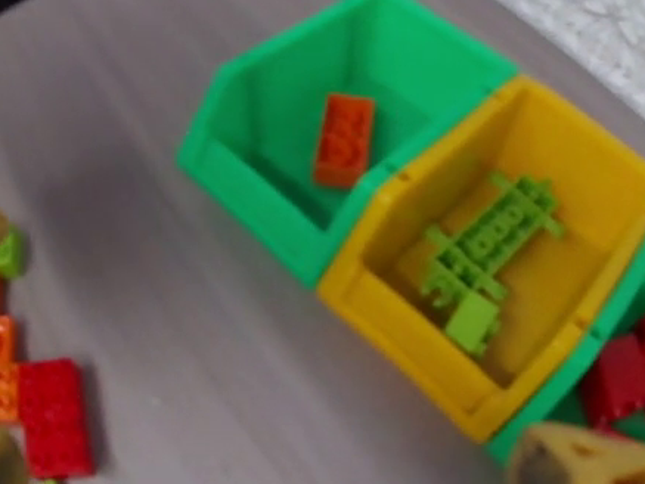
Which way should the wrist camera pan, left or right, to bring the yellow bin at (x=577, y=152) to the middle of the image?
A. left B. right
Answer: B
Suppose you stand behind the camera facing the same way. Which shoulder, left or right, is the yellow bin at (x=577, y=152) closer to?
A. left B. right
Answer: B
